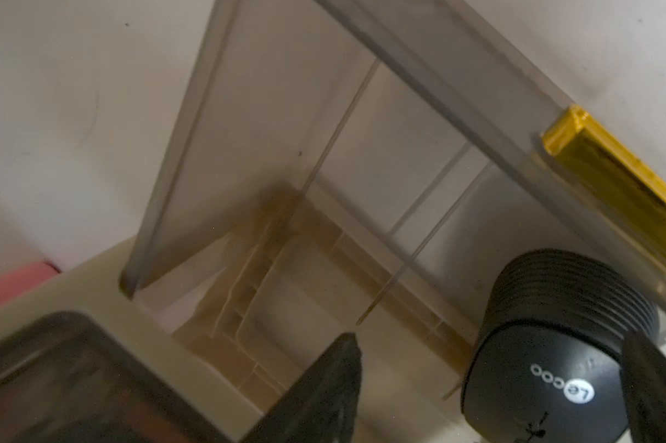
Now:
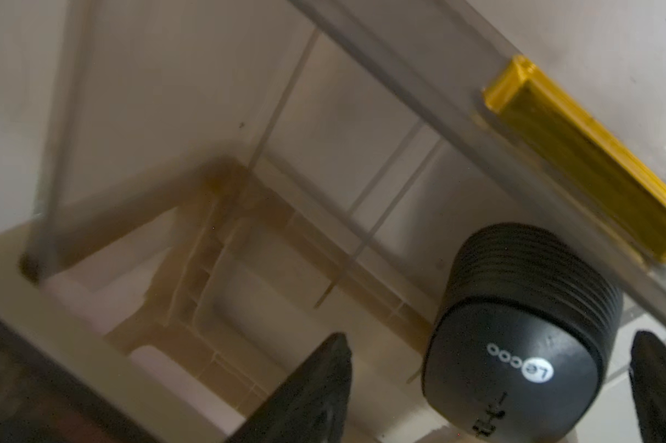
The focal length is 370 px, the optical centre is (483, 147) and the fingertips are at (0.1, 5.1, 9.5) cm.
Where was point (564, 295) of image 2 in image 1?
[604, 320]
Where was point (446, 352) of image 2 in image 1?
[489, 371]
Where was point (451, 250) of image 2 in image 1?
[491, 273]
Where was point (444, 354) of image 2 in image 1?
[486, 373]
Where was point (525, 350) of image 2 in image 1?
[567, 372]
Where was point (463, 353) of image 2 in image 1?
[506, 373]
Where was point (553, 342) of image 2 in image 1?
[594, 365]
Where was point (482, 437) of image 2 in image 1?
out of view
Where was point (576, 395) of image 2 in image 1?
[614, 417]
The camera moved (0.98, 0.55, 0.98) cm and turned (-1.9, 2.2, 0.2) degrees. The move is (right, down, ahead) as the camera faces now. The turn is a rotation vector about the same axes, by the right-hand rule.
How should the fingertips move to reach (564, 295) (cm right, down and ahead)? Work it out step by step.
Match in image 1: (604, 320)
Lens distortion: small
Without the rotation = (604, 320) rotated by (1.9, -2.2, -0.2) degrees = (587, 303)
Parallax in x = 587 - 564 = 23 px
Pixels from centre = 587 - 483 = 104 px
Depth = (focal length * move right - pixels from centre * move ahead) / parallax = (370 * 0.98 - 104 * 0.98) / 23 = (362.6 - 101.92) / 23 = 260.68 / 23 = 11.3 cm
Right of the camera ≈ 2.5 cm
Down from the camera ≈ 4.2 cm
Offset = (right, down, depth) - fingertips = (2.5, 4.2, 11.3) - (0.1, 5.1, 9.5) = (2.4, -0.9, 1.8) cm
If I closed now, would that point be between the fingertips? no
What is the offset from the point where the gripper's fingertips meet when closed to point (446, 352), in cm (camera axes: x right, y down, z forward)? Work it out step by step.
Match in image 1: (489, 371)
Lens distortion: small
Without the rotation = (489, 371) rotated by (1.9, -2.2, -0.2) degrees = (476, 355)
Parallax in x = 476 - 446 = 30 px
Pixels from centre = 476 - 483 = -7 px
Depth = (focal length * move right - pixels from centre * move ahead) / parallax = (370 * 0.98 - (-7) * 0.98) / 30 = (362.6 - (-6.86)) / 30 = 369.46 / 30 = 12.3 cm
Right of the camera ≈ -1.2 cm
Down from the camera ≈ 6.4 cm
Offset = (right, down, depth) - fingertips = (-1.2, 6.4, 12.3) - (0.1, 5.1, 9.5) = (-1.3, 1.3, 2.8) cm
If I closed now, would that point be between the fingertips? no
